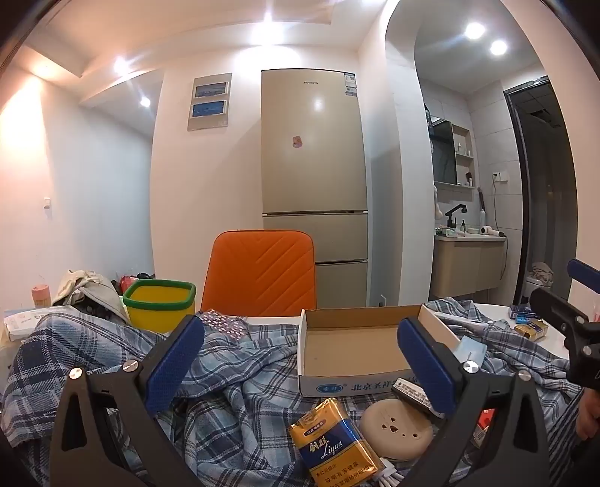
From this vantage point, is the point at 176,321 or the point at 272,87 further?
the point at 272,87

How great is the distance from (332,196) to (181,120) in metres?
1.329

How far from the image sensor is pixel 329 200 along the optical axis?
3.541 feet

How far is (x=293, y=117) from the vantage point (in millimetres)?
1004

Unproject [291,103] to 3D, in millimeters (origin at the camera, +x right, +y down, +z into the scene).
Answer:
(-39, -738, 990)

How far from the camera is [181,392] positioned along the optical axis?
167 millimetres

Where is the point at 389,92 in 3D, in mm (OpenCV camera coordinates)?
(570, -997, 1125)

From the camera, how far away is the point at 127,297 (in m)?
0.326

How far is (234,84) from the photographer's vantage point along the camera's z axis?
1.389m

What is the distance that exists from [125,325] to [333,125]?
3.784 ft

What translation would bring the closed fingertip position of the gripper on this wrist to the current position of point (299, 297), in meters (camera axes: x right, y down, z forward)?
(0.003, 0.099, 0.508)

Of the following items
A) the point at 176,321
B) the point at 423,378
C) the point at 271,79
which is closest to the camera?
the point at 423,378

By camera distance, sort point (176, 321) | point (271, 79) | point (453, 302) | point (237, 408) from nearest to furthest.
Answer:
point (237, 408) → point (176, 321) → point (453, 302) → point (271, 79)

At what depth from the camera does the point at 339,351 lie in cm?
33.9

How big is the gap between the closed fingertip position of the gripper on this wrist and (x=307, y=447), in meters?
0.137

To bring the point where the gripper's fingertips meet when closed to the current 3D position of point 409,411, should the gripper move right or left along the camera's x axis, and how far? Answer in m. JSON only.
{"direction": "right", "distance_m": 0.116}

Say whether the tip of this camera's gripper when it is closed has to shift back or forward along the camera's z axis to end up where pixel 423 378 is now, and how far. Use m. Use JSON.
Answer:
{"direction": "back", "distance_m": 0.056}

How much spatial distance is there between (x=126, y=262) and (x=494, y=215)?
14.162 ft

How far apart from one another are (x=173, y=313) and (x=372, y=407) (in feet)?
1.057

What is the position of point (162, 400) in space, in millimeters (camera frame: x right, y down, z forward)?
(-51, 57, 62)

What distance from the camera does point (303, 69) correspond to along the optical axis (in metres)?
0.962

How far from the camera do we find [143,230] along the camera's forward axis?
290.6cm

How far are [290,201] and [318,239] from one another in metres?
0.225

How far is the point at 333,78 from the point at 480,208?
1777 millimetres

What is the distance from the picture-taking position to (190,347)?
9.1 centimetres

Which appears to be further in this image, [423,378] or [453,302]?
[453,302]
